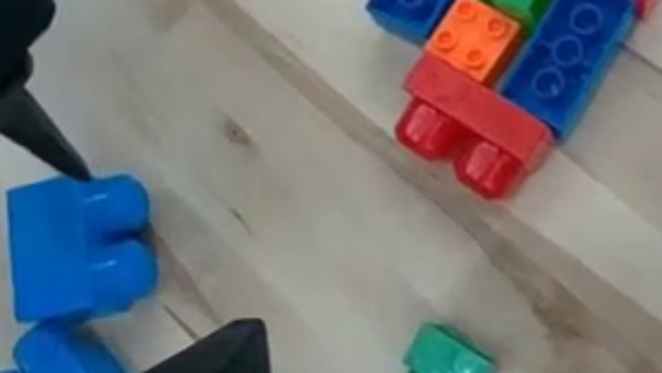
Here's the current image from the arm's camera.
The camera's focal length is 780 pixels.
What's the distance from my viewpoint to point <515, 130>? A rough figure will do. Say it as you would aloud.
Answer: thirty-one centimetres
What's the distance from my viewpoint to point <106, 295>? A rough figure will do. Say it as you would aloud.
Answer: thirty-seven centimetres
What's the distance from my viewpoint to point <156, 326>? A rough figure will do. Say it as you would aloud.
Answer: thirty-eight centimetres
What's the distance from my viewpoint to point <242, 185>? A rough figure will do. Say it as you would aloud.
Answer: thirty-eight centimetres
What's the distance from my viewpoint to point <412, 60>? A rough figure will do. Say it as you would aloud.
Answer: thirty-seven centimetres
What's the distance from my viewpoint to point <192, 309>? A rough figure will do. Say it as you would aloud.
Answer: thirty-eight centimetres
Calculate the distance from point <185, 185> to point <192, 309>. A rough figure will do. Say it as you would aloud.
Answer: six centimetres
